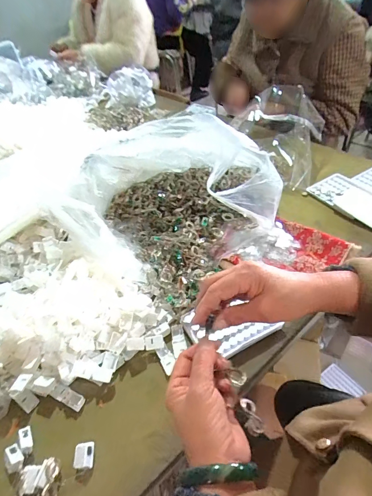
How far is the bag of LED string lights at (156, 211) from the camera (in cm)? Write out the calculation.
Edges: (79, 249), (268, 156)
Physical size ≈ 38.1 cm
Apparent size = √((268 - 79)² + (249 - 156)²) = 211 px
Focal length ≈ 320 px
Depth = focal length × physical size / apparent size = 320 × 38.1 / 211 = 57.8 cm
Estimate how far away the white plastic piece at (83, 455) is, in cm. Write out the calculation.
Edges: (83, 442), (83, 470)
Physical size ≈ 3.3 cm
Apparent size = 470 - 442 = 28 px
Depth = focal length × physical size / apparent size = 320 × 3.3 / 28 = 37.7 cm
